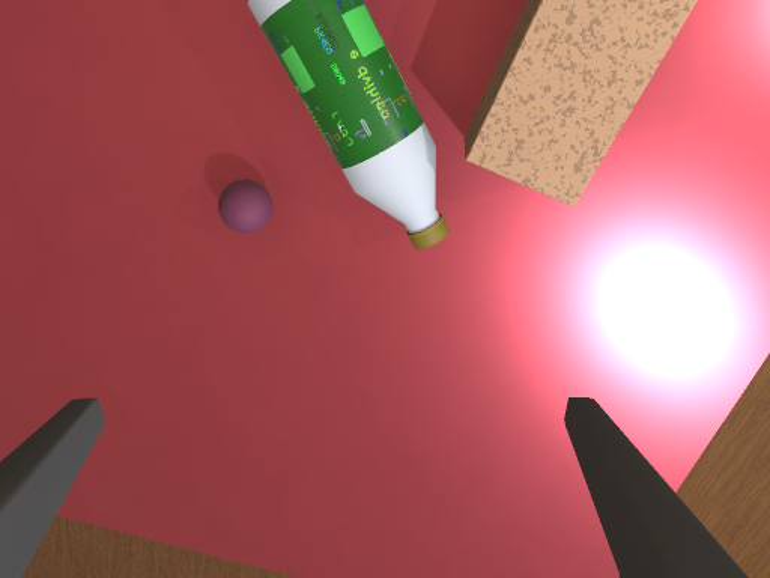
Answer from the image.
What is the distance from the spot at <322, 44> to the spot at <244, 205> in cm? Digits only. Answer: 13.7
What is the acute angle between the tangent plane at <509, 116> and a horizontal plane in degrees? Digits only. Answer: 0
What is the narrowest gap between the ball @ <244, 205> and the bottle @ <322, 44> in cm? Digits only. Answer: 6.9
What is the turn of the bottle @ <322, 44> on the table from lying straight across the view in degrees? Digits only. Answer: 61
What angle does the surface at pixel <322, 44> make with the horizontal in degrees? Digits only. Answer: 7
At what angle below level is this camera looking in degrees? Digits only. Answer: 62
